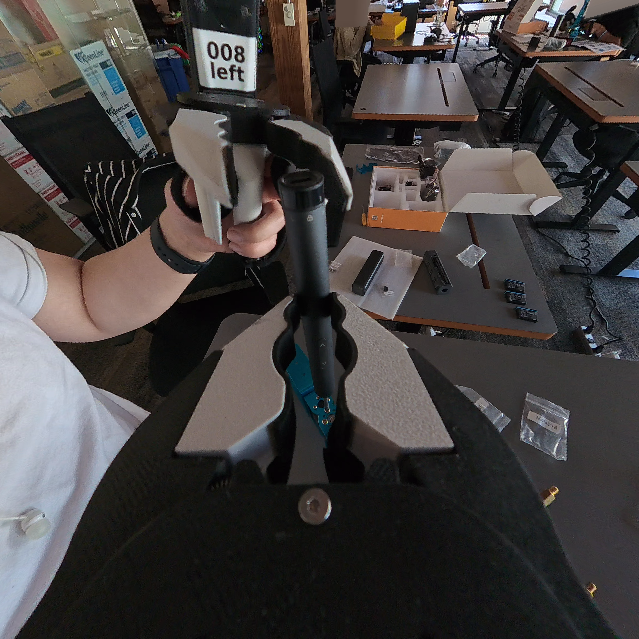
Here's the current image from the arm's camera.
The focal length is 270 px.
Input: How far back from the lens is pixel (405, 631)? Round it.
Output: about 4 cm
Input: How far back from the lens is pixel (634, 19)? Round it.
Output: about 232 cm
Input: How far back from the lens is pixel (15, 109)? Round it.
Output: about 172 cm
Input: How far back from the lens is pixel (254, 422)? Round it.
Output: about 7 cm
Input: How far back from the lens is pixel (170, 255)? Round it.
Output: about 27 cm
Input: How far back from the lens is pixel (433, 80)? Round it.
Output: about 202 cm
